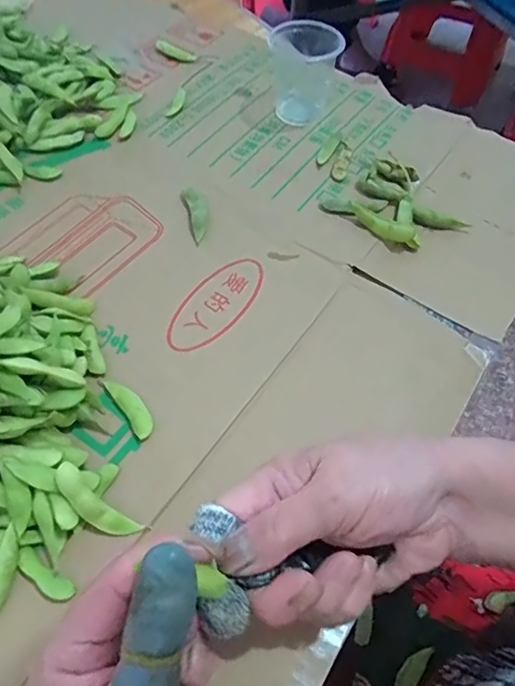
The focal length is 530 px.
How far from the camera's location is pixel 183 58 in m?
0.541

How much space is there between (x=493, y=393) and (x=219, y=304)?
0.967 m

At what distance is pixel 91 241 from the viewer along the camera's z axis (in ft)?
1.356

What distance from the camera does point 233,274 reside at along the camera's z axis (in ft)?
1.295

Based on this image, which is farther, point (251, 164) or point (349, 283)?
point (251, 164)

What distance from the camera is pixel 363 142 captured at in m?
0.476

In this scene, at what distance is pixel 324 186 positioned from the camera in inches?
17.46

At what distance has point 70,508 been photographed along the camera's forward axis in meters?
0.280

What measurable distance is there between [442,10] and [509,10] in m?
0.436

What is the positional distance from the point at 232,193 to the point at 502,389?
951mm

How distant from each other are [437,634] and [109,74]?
583 millimetres

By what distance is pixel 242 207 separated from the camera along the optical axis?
432 millimetres

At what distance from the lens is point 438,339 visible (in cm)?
37.7

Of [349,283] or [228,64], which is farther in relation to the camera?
[228,64]

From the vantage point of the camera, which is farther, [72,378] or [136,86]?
[136,86]

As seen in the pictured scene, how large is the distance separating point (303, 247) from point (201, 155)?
5.25 inches

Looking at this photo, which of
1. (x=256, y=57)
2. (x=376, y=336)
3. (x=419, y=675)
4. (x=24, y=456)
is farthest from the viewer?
(x=256, y=57)

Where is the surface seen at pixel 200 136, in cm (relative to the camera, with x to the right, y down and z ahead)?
(-5.2, -18.7, 47.9)

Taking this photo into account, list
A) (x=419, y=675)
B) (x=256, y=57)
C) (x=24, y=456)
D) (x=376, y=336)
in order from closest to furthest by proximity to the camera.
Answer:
1. (x=24, y=456)
2. (x=376, y=336)
3. (x=419, y=675)
4. (x=256, y=57)

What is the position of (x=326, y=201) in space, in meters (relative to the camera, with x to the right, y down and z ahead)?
(0.057, -0.115, 0.431)

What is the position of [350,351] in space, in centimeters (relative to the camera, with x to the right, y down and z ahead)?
(6.6, 0.6, 37.7)

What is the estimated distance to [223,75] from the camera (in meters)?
0.528

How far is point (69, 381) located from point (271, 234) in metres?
0.198
